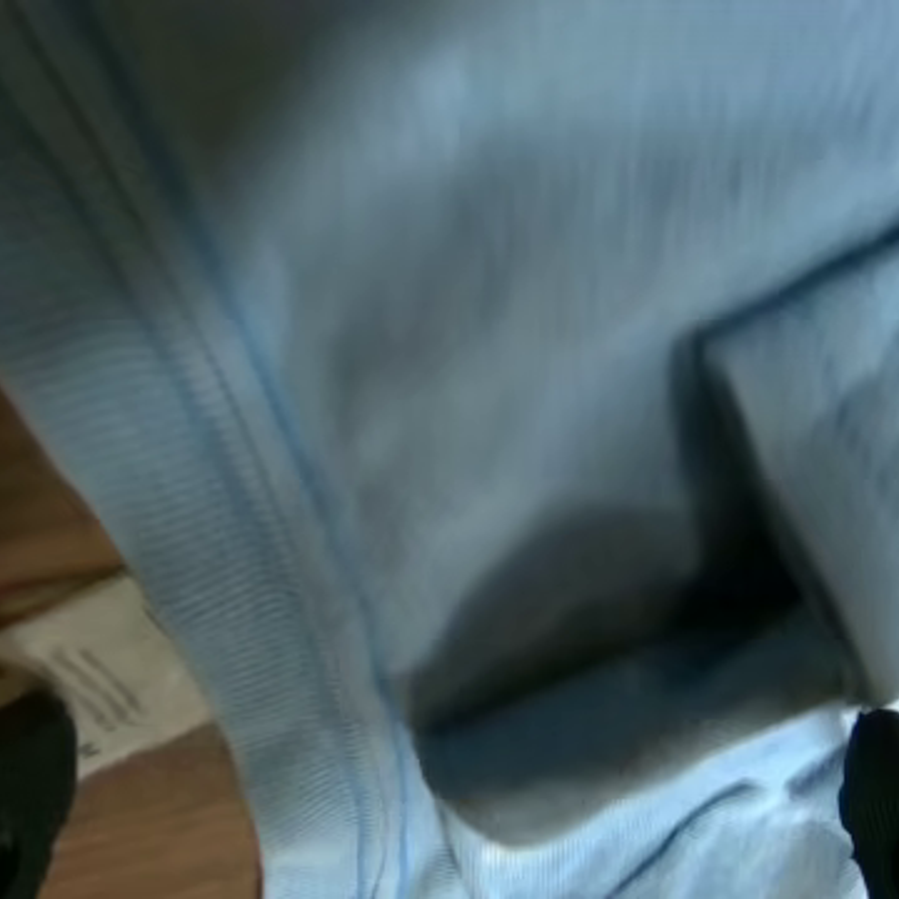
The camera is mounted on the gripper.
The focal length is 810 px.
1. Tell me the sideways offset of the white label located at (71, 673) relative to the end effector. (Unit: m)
Left: 0.044 m
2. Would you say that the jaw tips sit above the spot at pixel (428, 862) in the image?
Yes
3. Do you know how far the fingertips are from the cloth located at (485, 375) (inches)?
1.7 in
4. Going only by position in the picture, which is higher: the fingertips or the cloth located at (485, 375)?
The cloth located at (485, 375)
